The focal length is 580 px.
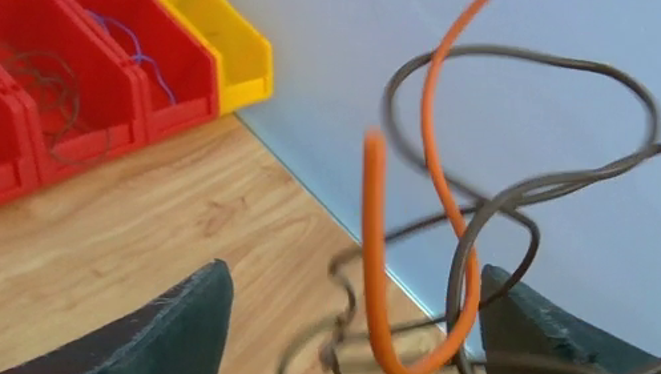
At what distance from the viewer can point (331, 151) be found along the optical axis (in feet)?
2.559

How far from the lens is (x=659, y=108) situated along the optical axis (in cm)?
60.5

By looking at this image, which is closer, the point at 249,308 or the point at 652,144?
the point at 249,308

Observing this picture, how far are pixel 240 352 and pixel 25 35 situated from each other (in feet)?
1.165

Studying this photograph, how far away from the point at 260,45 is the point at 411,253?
0.326 metres

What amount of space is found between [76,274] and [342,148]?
15.72 inches

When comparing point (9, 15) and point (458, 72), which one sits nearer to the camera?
point (9, 15)

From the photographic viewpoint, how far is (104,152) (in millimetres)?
508

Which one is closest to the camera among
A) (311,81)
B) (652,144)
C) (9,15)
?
(9,15)

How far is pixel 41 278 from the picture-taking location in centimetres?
43.8

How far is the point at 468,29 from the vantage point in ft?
2.165

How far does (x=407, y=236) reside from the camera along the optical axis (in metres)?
0.747

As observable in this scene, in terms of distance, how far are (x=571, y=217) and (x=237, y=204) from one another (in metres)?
0.395

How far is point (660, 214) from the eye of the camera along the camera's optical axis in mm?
637

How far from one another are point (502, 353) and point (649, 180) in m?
0.607

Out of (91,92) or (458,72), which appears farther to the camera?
(458,72)

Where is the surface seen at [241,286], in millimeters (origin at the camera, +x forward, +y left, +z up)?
(554, 85, -96)

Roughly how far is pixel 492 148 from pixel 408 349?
26.0 centimetres

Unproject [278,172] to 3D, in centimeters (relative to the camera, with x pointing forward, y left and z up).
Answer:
(71.3, 6.3, 1.7)

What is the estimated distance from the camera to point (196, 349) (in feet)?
0.380

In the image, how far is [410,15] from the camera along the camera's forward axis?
2.239ft

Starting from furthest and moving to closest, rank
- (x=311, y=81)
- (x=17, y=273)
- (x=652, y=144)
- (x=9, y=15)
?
(x=311, y=81) > (x=652, y=144) > (x=9, y=15) > (x=17, y=273)

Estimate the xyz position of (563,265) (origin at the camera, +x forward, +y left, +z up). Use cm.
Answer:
(70.2, -29.1, -9.8)
